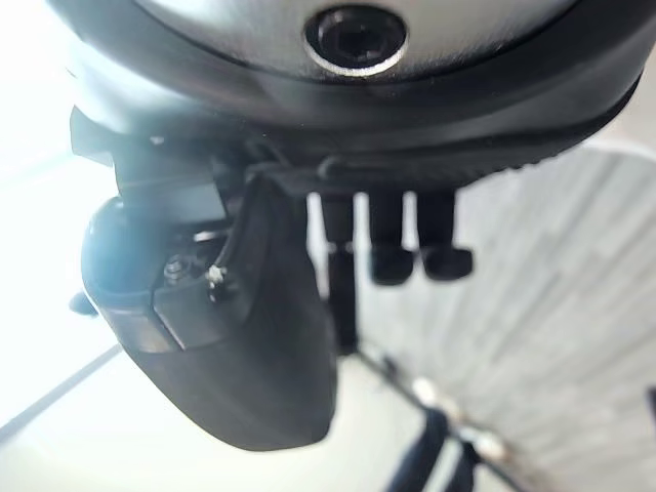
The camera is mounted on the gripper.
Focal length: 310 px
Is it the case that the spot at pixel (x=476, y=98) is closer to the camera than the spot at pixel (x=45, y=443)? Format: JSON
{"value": true}
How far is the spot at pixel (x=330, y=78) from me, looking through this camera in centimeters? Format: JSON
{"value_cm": 5.0}
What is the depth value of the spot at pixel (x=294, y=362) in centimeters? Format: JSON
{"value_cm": 6.7}
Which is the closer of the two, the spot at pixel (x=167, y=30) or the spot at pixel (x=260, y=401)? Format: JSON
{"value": "spot at pixel (x=167, y=30)"}
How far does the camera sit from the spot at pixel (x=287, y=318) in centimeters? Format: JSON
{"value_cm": 6.4}
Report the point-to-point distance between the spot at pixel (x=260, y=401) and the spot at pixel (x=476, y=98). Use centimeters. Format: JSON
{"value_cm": 6.9}
